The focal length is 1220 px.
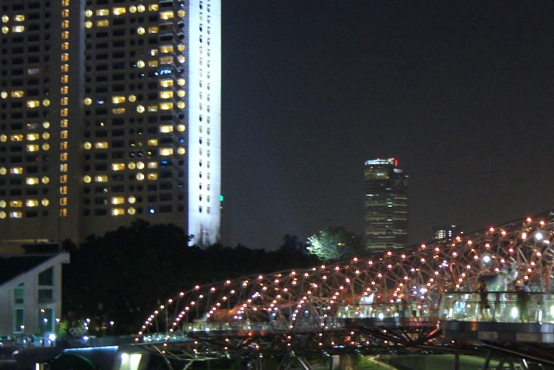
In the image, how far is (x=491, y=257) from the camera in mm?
67326

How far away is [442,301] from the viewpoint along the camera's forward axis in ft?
152

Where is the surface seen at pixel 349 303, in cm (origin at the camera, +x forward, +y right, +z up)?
(7890, 468, -767)

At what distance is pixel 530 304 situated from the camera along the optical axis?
36.0 metres

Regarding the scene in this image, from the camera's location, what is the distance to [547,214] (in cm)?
5885

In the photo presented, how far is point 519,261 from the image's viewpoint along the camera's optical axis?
72.4 metres

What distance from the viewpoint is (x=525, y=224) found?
197ft

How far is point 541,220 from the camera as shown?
2307 inches

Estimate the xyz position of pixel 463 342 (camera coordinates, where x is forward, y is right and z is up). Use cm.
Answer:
(4716, 723, -615)

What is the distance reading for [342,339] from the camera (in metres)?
76.4

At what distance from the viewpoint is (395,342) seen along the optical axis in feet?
210
